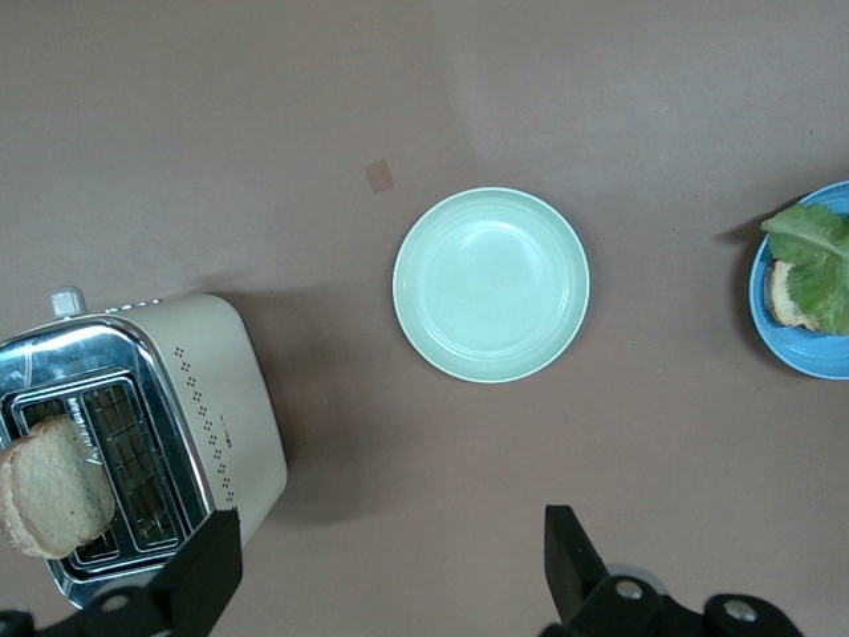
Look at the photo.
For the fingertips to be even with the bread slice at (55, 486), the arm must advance 22.0 cm.
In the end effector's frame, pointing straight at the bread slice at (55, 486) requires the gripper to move down.
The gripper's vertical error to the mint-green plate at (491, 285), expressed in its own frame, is 6.9 cm up.
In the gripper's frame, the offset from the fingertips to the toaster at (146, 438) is 21.1 cm left, 4.8 cm down and 23.1 cm forward.
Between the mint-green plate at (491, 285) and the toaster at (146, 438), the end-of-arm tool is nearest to the toaster.
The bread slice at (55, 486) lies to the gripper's left.
